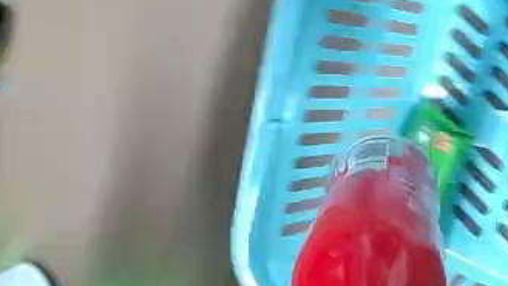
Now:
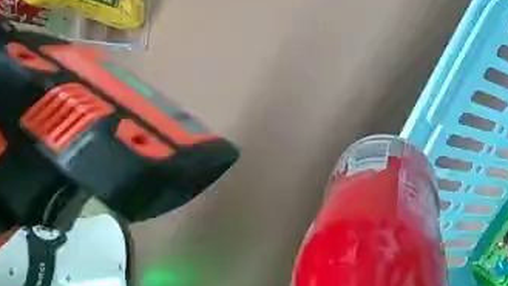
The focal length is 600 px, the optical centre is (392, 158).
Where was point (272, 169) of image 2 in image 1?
[172, 171]
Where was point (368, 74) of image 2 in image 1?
[238, 51]
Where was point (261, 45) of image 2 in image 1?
[127, 49]
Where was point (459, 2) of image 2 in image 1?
out of view
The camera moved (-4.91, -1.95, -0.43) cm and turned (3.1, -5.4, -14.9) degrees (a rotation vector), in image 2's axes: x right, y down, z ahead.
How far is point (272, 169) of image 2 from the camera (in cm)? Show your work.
Same point in image 1: (172, 171)
Lens distortion: small
Corrected for the turn = (172, 171) rotated by (-3.1, 5.4, 14.9) degrees = (233, 154)
Shift in x = 233 - 272 = -39 px
Pixels from centre = 233 - 392 = -159 px
Depth = (focal length × move right - pixels from centre × move ahead) / shift = (600 × (-4.91) - (-159) × (-0.43)) / (-39) = (-2946 - 68.37) / (-39) = -3014.37 / (-39) = 77.3 cm
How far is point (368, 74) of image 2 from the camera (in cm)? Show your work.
Same point in image 1: (238, 51)
Lens distortion: small
Corrected for the turn = (238, 51) rotated by (-3.1, 5.4, 14.9) degrees = (325, 58)
Shift in x = 325 - 368 = -43 px
Pixels from centre = 325 - 392 = -67 px
Depth = (focal length × move right - pixels from centre × move ahead) / shift = (600 × (-4.91) - (-67) × (-0.43)) / (-43) = (-2946 - 28.81) / (-43) = -2974.81 / (-43) = 69.2 cm
